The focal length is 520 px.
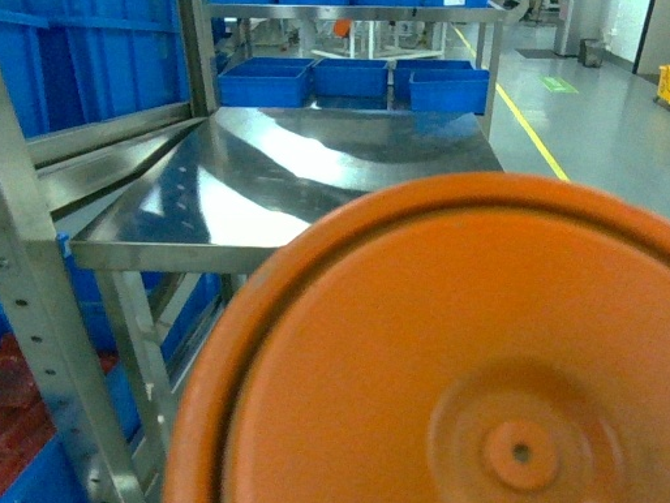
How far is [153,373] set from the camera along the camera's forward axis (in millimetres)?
732

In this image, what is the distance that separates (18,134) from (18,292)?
0.534 ft

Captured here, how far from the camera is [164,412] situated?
76.5 cm

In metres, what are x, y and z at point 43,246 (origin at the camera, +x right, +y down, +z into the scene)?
(-0.306, -0.004, 0.570)

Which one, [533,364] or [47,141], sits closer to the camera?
[533,364]

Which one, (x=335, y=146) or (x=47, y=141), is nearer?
(x=47, y=141)

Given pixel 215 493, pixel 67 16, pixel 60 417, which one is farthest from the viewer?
pixel 67 16

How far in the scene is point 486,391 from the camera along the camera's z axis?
138 mm

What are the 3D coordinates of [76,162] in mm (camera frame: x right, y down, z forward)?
(-315, -109, 662)

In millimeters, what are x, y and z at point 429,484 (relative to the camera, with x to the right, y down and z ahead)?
(24, 59, 129)

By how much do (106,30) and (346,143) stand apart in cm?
42.1

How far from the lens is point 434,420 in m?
0.135

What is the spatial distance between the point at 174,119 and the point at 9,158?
22.17 inches

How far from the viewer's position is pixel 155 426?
0.764 m

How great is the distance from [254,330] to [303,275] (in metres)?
0.020

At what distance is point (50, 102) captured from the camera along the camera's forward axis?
32.99 inches

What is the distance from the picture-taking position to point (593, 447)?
0.416 feet

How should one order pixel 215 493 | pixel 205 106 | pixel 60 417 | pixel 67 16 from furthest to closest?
1. pixel 205 106
2. pixel 67 16
3. pixel 60 417
4. pixel 215 493

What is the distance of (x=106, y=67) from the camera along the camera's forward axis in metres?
0.867

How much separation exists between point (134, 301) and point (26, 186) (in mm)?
191

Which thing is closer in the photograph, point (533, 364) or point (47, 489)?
point (533, 364)

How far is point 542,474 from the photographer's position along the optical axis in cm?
12.5

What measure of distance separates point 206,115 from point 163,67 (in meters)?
0.119
